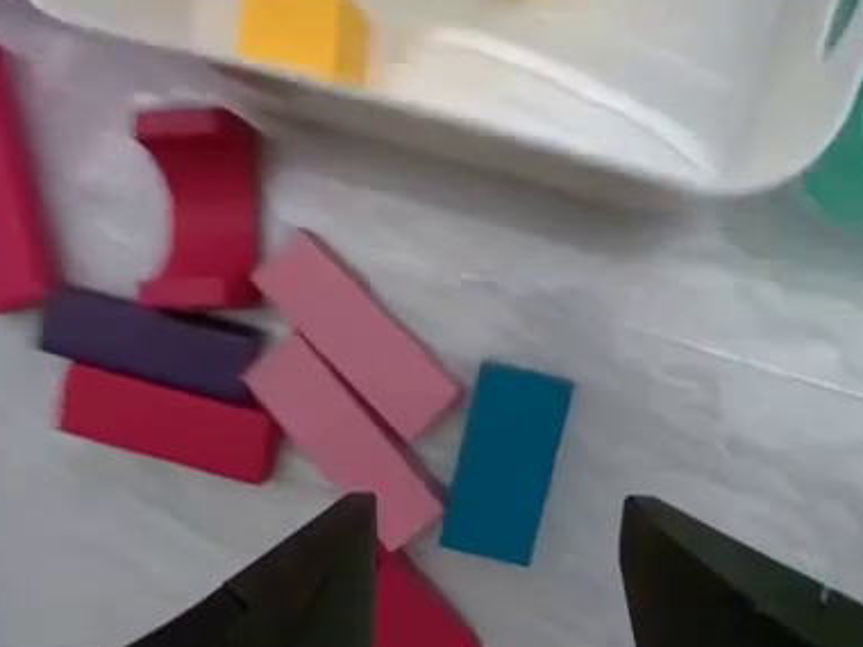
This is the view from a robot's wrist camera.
**After a quarter turn counterclockwise, is the purple block near column 187, row 353 above or below the blue block near column 521, row 398?
A. above
B. below**
B

**After a horizontal flip of the picture, would the blue block near column 521, row 398 sit further to the left or right than the small yellow block near column 303, row 26?
A. right
B. left**
B

